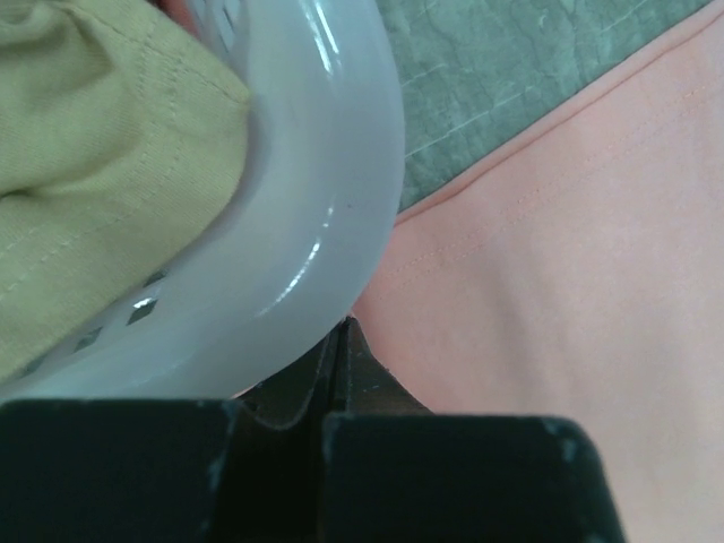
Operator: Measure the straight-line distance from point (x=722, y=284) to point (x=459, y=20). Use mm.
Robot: 169 mm
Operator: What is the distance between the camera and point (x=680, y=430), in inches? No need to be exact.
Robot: 9 in
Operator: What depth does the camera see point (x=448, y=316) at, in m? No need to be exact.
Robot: 0.19 m
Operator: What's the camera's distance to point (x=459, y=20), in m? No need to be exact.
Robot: 0.16 m
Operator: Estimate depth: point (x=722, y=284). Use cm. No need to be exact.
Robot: 20 cm
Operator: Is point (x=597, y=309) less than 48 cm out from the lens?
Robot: Yes
